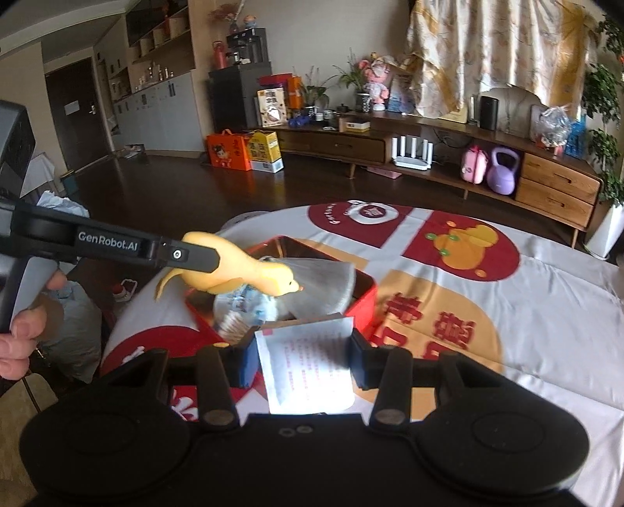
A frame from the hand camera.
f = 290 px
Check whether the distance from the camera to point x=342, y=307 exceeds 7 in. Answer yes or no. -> yes
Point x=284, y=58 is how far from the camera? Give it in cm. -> Depth: 197.3 cm.
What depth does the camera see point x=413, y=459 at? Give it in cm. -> 4.3 cm or so.
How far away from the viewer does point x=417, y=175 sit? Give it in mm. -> Point x=417, y=175 sits about 1658 mm away.
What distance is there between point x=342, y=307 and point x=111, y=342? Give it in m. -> Looks like 0.361 m.
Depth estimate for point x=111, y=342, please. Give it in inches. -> About 14.7 in from the camera.
